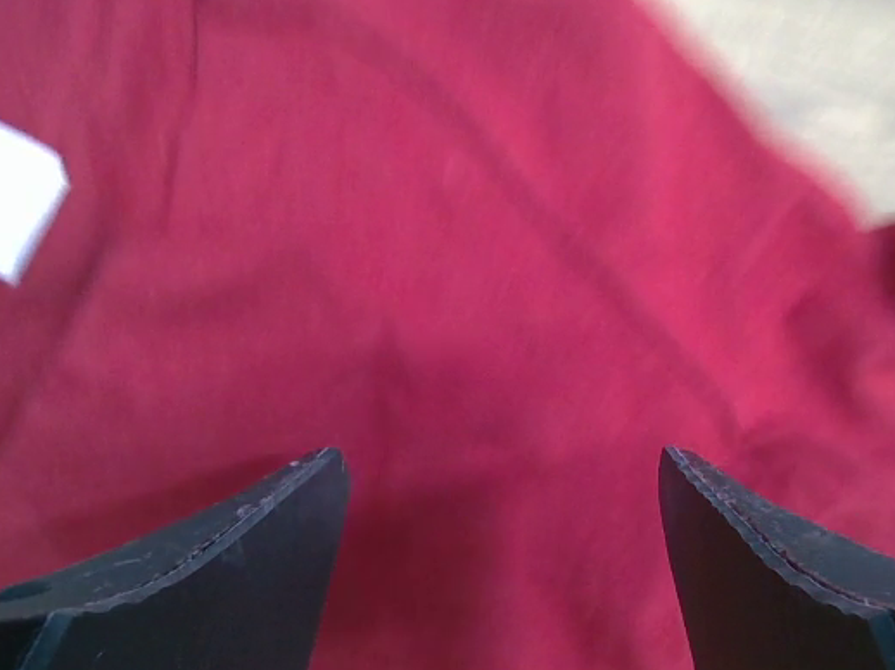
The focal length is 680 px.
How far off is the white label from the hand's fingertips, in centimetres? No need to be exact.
About 12 cm

